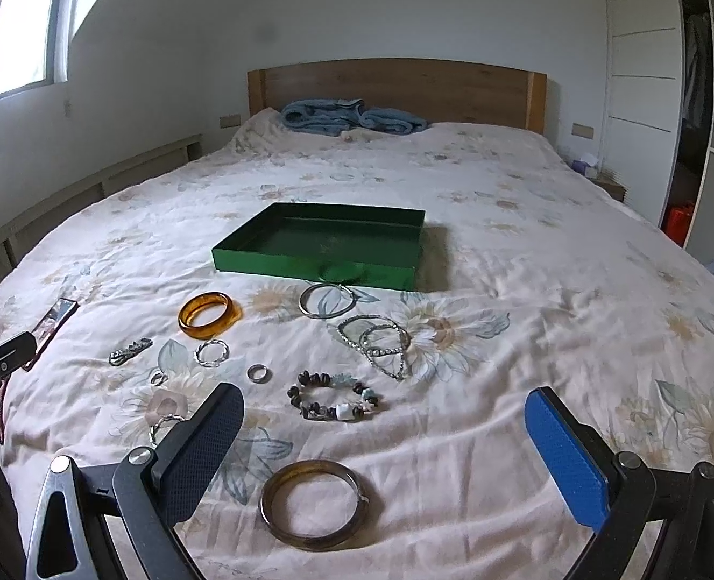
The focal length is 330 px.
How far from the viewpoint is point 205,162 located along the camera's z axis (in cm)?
129.1

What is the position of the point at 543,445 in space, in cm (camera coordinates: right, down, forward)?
(5.8, 5.0, 8.5)

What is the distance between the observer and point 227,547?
0.532 ft

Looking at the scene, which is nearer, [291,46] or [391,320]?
[391,320]

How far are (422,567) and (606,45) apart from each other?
2563mm

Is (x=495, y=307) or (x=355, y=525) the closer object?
(x=355, y=525)

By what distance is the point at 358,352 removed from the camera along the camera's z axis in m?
0.325

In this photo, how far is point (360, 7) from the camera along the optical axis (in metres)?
1.471

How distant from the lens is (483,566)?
0.459 ft

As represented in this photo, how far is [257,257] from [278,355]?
6.88 inches

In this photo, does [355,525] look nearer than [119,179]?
Yes

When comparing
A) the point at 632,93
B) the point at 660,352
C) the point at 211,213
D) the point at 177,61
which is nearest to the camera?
the point at 660,352

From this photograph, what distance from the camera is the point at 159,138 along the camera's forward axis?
1646 millimetres

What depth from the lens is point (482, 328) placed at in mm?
342

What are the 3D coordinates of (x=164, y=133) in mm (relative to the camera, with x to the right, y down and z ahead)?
(-1243, -981, 1681)

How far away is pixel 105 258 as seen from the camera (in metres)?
0.544

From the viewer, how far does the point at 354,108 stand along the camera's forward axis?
59.72 inches

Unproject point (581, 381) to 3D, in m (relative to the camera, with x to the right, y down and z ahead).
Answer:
(0.220, 0.092, 0.265)

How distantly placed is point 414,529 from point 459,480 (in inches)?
1.99

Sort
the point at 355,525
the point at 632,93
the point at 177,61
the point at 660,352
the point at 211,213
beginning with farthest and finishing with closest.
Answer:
the point at 177,61 → the point at 632,93 → the point at 211,213 → the point at 660,352 → the point at 355,525

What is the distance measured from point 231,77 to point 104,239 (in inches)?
69.97

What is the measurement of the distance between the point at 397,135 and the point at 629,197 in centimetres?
140.8

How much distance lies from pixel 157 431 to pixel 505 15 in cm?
232.7
